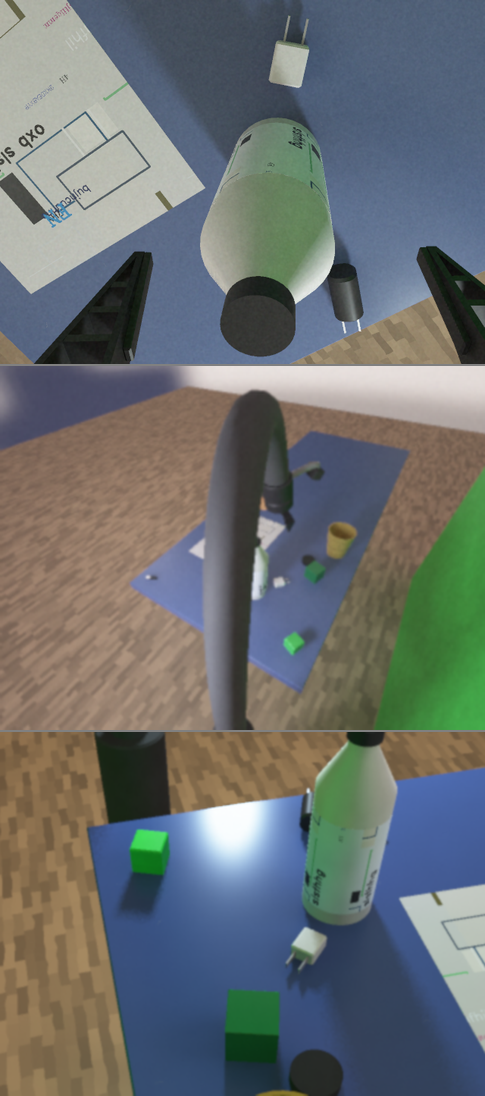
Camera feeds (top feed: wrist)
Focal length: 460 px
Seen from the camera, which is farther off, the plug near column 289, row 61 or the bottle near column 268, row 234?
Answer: plug
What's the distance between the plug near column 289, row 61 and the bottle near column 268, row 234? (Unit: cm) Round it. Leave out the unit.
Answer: 16
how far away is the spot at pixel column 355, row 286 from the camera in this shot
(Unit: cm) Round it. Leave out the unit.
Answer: 37
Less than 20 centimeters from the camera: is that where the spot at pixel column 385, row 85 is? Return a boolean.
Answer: false
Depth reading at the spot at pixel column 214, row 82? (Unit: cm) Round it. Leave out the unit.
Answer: 35
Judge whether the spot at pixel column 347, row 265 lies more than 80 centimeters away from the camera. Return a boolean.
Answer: false
